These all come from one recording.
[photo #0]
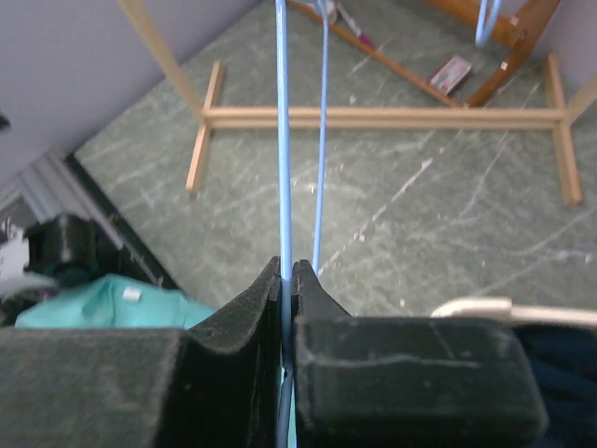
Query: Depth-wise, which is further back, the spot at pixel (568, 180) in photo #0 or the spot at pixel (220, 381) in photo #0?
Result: spot at pixel (568, 180) in photo #0
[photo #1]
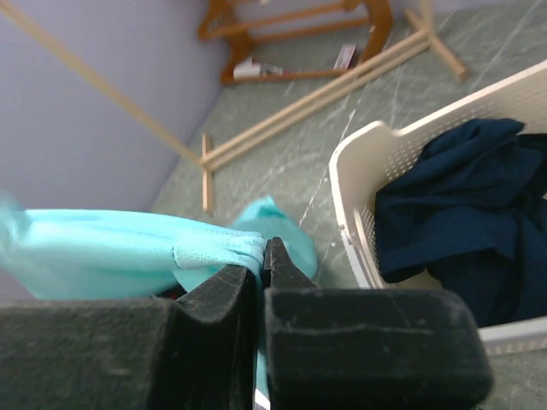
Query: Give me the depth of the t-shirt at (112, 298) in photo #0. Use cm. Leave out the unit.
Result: 53.8
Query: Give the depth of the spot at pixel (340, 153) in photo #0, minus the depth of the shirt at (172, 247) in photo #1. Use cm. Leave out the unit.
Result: 48.2
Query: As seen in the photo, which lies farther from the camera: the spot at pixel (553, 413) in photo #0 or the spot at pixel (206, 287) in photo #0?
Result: spot at pixel (206, 287) in photo #0
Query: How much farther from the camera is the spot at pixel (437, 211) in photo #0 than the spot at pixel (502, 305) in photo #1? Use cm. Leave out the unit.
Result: 19.8
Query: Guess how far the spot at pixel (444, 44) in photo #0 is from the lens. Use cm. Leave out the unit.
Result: 67.0
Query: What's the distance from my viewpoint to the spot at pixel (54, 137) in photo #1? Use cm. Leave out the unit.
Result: 76.7
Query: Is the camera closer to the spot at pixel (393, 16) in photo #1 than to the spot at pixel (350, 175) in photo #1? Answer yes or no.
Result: No.
